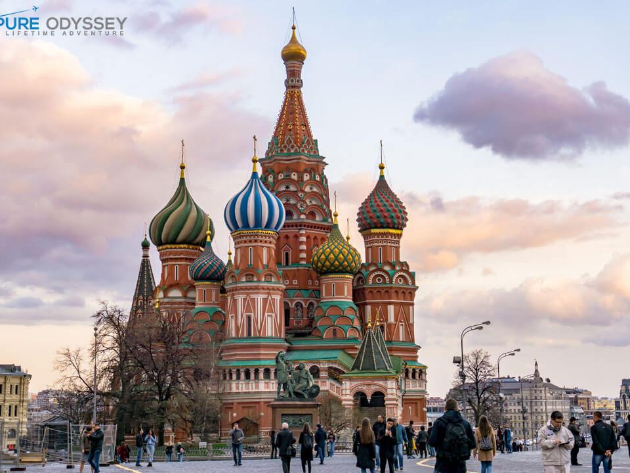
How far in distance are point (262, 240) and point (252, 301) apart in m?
4.28

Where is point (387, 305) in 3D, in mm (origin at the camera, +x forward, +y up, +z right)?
(77854, -5250, 5549)

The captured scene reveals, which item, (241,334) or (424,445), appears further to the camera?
(241,334)

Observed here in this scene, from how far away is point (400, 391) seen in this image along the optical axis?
2782 inches

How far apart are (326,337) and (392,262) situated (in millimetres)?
9347

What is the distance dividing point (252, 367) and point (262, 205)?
36.4 ft

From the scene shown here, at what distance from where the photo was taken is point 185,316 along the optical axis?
73.2m

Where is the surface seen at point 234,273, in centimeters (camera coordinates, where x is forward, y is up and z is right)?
(7015, -256, -555)

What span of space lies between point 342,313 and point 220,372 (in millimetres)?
10361

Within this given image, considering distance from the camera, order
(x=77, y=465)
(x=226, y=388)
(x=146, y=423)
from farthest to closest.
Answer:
(x=226, y=388), (x=146, y=423), (x=77, y=465)

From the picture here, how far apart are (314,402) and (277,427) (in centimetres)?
272

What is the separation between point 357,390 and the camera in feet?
215

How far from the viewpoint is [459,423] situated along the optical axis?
1421 centimetres

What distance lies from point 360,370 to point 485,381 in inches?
680

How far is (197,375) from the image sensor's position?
2310 inches

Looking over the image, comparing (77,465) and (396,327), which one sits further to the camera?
(396,327)

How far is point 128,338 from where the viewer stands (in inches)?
2174

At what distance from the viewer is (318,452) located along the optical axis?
35.3 metres

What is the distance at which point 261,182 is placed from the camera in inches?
2816

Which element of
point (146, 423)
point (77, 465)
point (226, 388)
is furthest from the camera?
point (226, 388)

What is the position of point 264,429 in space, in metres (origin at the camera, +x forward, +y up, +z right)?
(66.79, -12.66, -3.34)

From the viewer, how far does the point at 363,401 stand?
215 feet

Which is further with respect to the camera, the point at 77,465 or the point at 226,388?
the point at 226,388
